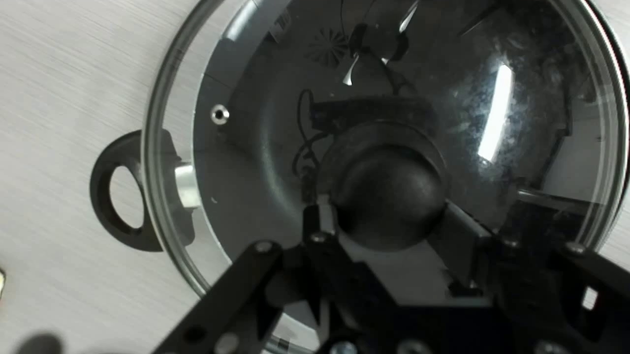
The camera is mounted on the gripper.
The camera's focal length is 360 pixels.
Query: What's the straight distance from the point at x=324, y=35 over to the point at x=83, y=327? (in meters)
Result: 0.423 meters
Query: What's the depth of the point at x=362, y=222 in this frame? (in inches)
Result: 6.1 inches
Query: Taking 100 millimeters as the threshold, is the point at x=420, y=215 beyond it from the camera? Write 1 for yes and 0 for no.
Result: 1
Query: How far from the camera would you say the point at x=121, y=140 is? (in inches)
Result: 9.2 inches
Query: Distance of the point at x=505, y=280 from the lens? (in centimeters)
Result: 9.6 centimeters
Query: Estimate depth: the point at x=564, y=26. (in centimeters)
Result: 18.8 centimeters
